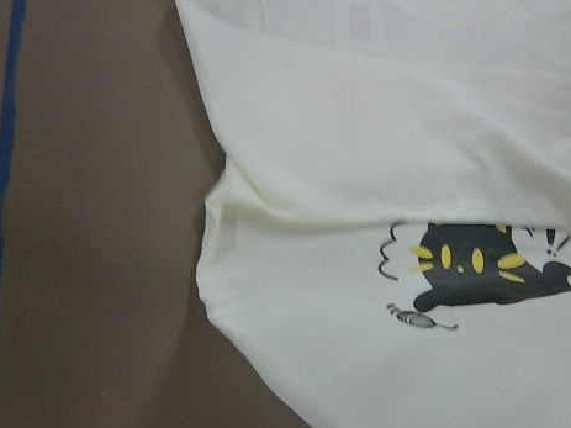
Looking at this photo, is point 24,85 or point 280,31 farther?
point 280,31

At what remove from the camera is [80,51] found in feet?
1.49

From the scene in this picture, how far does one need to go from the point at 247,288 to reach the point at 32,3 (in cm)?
27.5

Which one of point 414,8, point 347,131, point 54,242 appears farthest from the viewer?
point 414,8

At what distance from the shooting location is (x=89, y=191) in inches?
17.29

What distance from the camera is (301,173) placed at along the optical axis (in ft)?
1.47

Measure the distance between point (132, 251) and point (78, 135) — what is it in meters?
0.10

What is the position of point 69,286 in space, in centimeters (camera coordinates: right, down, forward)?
(-15.4, 5.2, 42.5)

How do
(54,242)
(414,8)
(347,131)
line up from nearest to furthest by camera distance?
(54,242) < (347,131) < (414,8)

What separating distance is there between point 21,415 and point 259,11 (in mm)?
351

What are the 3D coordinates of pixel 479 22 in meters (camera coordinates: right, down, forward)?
(0.178, -0.176, 0.514)

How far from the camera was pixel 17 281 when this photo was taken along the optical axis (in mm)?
418

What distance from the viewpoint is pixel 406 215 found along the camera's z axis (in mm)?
456

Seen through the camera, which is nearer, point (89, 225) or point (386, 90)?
point (89, 225)

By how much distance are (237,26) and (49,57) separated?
146 mm

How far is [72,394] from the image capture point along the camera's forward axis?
41.3 cm

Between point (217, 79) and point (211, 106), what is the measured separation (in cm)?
2.3

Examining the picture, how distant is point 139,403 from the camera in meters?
0.42

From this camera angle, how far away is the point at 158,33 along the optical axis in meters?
0.47

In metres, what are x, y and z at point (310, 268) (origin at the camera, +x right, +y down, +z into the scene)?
(0.019, 0.041, 0.434)

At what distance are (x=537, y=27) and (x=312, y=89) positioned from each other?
9.28 inches

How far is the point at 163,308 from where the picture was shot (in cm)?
43.5
